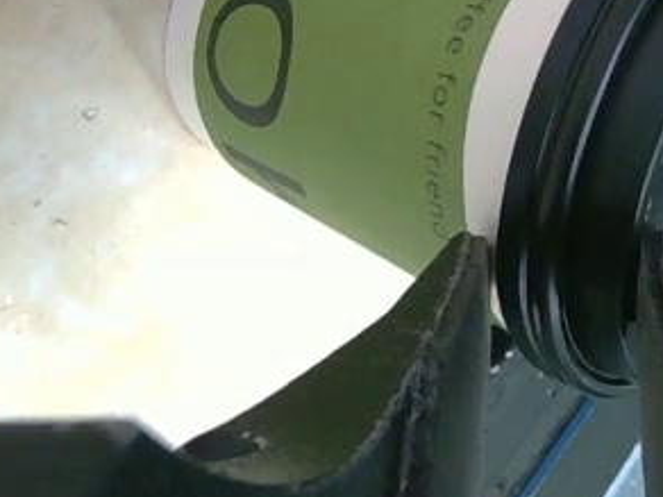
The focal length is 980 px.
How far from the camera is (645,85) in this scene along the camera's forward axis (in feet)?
0.433

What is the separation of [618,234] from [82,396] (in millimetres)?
140

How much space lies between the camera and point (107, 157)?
8.60 inches

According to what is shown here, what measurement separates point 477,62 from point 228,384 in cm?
14.0

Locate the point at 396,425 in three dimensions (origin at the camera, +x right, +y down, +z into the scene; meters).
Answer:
(0.005, 0.014, 0.081)

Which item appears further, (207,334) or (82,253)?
(207,334)

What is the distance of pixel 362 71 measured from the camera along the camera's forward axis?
16.6cm

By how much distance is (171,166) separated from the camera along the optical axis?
0.755 ft

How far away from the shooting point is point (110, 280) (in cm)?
22.9

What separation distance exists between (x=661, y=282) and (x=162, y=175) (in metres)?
0.138

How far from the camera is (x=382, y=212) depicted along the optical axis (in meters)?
0.168

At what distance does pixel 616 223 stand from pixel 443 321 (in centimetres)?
3.9

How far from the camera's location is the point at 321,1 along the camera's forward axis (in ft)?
0.584

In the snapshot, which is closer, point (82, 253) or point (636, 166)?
point (636, 166)

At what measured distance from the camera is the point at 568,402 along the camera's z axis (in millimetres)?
384

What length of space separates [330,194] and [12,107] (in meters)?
0.065

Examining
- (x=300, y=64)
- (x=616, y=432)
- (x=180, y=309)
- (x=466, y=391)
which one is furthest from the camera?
(x=616, y=432)

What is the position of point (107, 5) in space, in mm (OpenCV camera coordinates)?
(-44, -49, 207)

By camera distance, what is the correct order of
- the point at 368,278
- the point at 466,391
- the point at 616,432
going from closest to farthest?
the point at 466,391
the point at 368,278
the point at 616,432

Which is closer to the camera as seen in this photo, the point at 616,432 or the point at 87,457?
the point at 87,457

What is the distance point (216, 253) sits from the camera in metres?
0.246

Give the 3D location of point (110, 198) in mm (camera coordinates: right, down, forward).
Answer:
(-45, -11, 222)

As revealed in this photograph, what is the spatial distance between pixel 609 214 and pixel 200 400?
0.486ft
